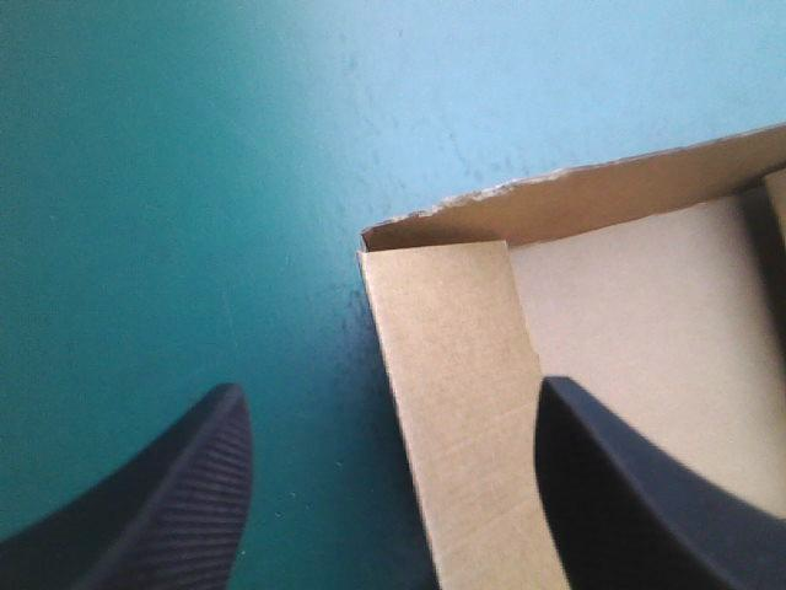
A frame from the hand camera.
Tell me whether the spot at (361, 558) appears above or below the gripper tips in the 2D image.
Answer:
In the 2D image, the spot at (361, 558) is below the gripper tips.
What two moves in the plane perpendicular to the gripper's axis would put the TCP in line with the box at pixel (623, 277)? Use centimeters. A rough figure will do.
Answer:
You'd move 13 centimeters right and 5 centimeters down.
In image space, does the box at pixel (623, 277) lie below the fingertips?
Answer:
No.
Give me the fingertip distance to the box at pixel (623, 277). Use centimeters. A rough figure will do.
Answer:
Around 25 centimeters, I'd say.
